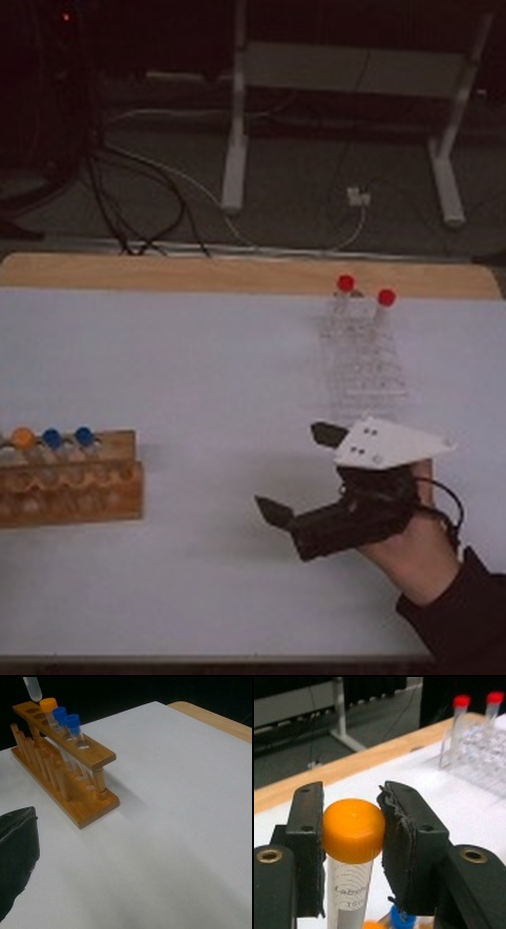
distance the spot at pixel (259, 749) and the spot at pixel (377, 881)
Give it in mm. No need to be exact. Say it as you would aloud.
One thousand eight hundred sixty-two millimetres
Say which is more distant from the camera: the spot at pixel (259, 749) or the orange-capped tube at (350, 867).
The spot at pixel (259, 749)
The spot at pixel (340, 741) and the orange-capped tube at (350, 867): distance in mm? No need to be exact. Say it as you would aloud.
Two thousand thirty-five millimetres
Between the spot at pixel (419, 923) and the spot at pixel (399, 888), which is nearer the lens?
The spot at pixel (399, 888)
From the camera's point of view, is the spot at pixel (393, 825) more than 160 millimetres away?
No
